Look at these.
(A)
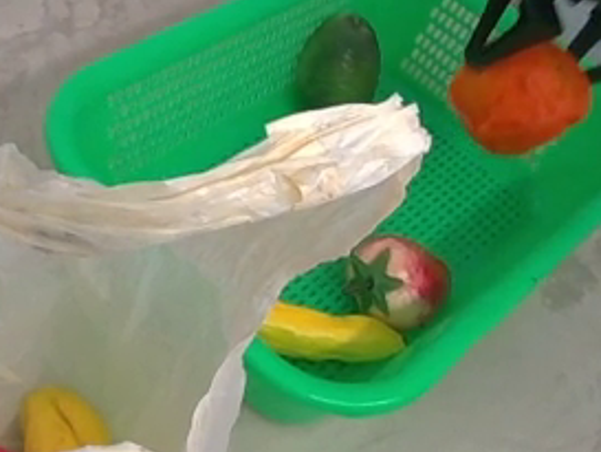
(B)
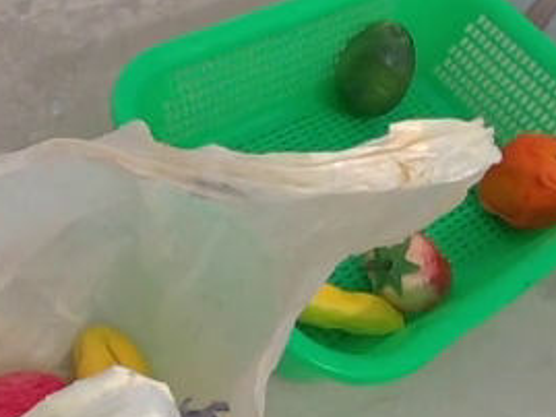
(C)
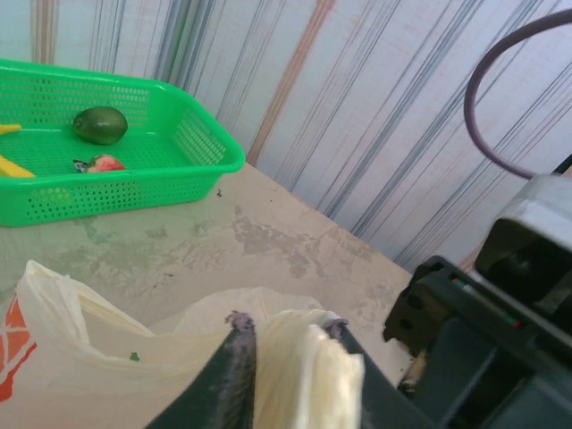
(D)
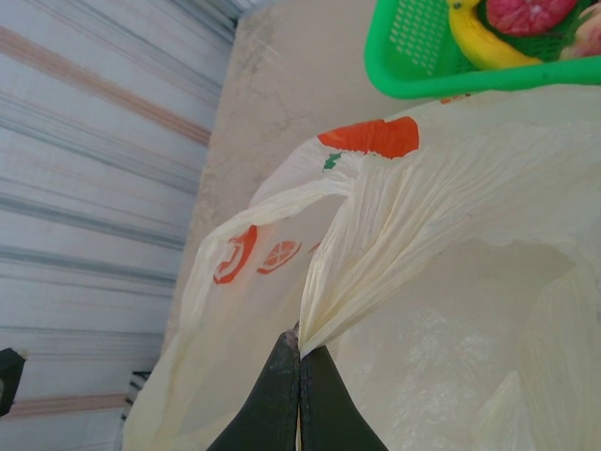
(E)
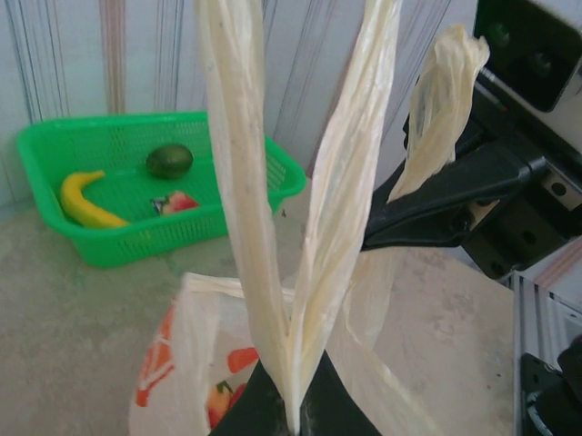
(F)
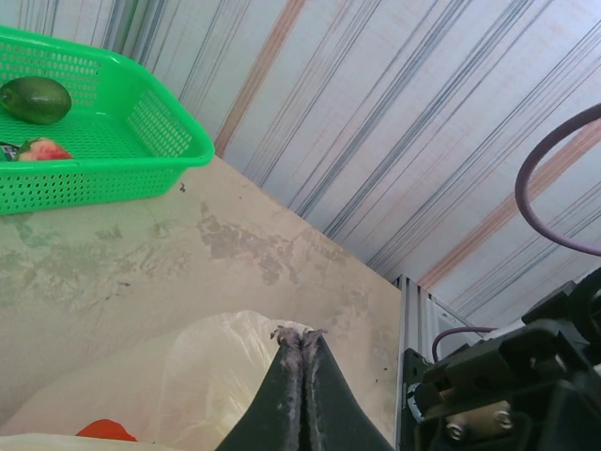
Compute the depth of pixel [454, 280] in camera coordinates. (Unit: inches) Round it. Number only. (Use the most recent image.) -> 30
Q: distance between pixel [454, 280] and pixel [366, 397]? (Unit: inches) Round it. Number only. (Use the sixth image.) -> 15
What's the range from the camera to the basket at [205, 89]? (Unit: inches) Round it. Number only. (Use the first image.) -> 23
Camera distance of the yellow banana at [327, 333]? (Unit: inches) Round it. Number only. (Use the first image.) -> 20
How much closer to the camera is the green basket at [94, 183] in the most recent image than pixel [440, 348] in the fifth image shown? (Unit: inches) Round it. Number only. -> 4
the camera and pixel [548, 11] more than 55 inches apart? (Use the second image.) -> no
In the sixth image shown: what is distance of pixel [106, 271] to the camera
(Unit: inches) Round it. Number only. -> 16
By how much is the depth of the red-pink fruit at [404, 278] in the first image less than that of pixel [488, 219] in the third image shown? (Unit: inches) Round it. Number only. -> 6
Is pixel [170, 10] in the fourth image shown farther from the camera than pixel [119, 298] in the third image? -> yes
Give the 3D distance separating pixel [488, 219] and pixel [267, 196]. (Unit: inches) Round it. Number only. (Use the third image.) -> 17
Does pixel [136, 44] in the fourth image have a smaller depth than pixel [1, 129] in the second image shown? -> no
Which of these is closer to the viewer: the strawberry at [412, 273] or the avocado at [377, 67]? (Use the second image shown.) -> strawberry
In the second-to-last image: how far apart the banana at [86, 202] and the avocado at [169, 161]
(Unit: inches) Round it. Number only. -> 6
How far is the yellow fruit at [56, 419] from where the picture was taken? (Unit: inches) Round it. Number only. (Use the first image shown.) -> 17
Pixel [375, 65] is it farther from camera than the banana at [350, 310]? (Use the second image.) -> yes
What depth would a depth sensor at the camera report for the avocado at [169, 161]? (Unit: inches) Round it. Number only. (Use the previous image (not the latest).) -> 24
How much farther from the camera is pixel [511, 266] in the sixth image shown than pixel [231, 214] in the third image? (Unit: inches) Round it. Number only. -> 4
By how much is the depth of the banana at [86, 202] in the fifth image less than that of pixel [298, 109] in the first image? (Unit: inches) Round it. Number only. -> 7
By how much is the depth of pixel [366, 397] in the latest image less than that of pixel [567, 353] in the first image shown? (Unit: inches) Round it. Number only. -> 5
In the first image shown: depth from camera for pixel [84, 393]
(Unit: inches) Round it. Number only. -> 17
